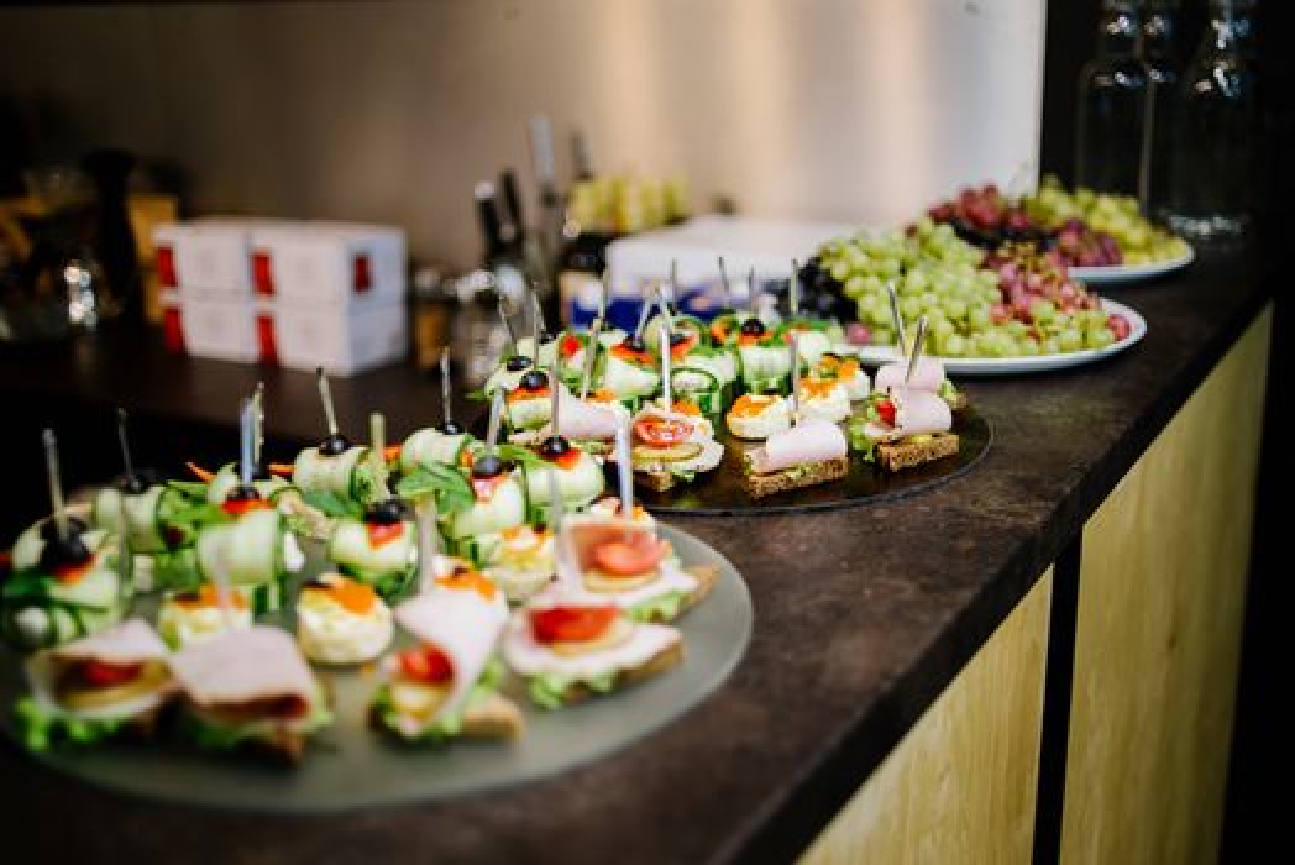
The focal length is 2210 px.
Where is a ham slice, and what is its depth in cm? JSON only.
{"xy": [109, 653], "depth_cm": 105.2}
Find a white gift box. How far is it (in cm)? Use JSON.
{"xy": [329, 263], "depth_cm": 219.4}
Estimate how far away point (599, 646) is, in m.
1.081
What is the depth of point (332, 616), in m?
1.100
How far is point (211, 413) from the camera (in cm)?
210.2
